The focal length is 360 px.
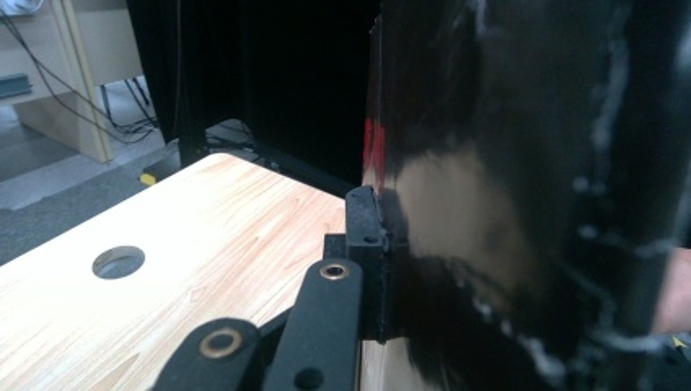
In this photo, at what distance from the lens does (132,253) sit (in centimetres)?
39.5

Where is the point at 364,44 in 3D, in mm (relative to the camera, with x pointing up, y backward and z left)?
(506, -1182, -61)

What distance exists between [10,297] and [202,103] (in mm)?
1250

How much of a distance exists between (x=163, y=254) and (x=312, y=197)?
21.1cm

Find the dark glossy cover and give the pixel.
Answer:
[489,202]

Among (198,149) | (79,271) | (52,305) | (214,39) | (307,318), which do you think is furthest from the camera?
(198,149)

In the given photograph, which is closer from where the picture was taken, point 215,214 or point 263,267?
point 263,267

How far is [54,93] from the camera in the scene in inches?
49.45

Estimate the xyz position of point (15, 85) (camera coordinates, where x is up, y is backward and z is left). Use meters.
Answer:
(0.362, -1.153, 1.084)

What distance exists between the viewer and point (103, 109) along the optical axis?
1480mm

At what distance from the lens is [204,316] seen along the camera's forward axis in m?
0.342

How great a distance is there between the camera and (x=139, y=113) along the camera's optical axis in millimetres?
1775

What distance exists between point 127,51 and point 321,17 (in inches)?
32.90

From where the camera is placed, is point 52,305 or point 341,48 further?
point 341,48

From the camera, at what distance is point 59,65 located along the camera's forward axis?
48.67 inches

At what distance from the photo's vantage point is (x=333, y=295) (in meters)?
0.068

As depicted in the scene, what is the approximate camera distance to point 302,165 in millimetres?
1559

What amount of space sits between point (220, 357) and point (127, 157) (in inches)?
71.79
